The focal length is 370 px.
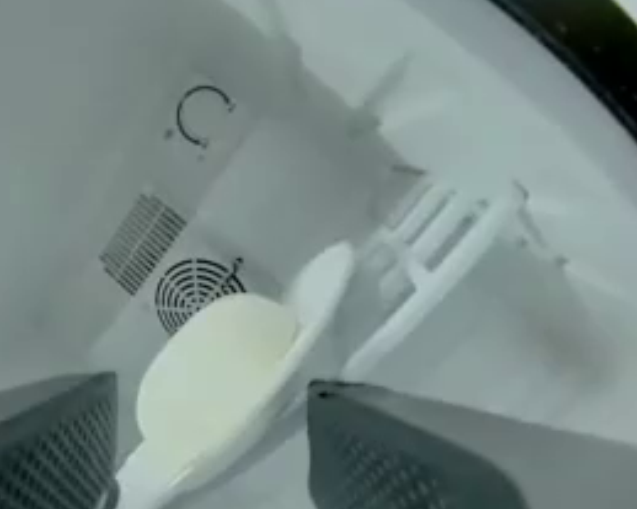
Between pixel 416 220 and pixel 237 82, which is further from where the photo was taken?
pixel 237 82

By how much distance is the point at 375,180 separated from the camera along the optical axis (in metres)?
0.258

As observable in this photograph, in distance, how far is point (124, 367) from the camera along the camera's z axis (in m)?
0.303

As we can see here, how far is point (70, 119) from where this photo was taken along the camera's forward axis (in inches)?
6.84

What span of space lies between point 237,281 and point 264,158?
9.3 centimetres

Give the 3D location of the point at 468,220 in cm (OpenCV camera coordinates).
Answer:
(4.6, -1.0, 11.5)

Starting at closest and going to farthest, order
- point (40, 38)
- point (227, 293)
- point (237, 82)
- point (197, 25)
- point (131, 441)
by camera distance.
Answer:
1. point (40, 38)
2. point (197, 25)
3. point (237, 82)
4. point (227, 293)
5. point (131, 441)

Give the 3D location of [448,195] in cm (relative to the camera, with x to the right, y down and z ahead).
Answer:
(5.0, -2.1, 14.2)

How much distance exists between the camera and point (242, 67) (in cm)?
23.3

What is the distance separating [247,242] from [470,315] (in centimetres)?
17.7

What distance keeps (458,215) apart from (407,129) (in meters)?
0.033

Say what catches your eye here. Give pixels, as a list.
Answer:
- plate (225, 387)

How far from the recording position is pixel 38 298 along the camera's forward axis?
11.26 inches

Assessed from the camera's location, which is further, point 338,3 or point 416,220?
point 416,220

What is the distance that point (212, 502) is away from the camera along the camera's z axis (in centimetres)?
33.0

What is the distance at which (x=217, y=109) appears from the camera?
0.244m

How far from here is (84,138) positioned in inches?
7.97

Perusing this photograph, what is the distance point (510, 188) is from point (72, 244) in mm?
311
